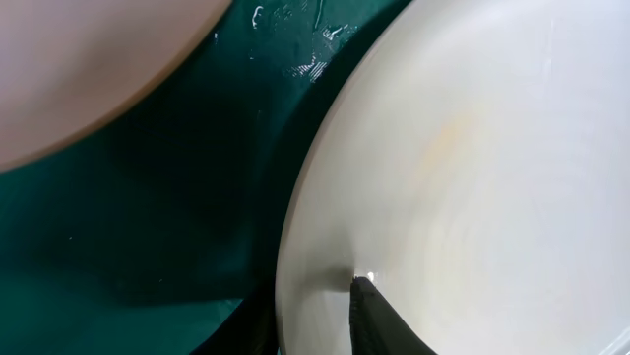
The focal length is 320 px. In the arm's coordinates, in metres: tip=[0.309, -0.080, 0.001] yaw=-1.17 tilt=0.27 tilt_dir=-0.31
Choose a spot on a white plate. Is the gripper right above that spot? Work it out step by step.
White plate: at (463, 192)
Spot straight below the gripper: (311, 283)
Gap right in the picture ≈ 0.053 m
Gap up in the picture ≈ 0.025 m
Picture right, in the arm's axes = (cos(yaw), sin(yaw)) = (cos(-1.17), sin(-1.17)) = (0.390, -0.921)
Picture up, in the arm's axes = (-sin(yaw), cos(yaw)) = (0.921, 0.390)
Move = gap right × picture right + gap up × picture up = 0.053 × (0.390, -0.921) + 0.025 × (0.921, 0.390) = (0.044, -0.039) m
Goal = tip + move = (0.309, -0.080) + (0.044, -0.039) = (0.353, -0.119) m
Length of the move = √(0.044² + (-0.039)²) = 0.059 m
Lined up (within 0.02 m)? 0.059 ≥ 0.02, so no
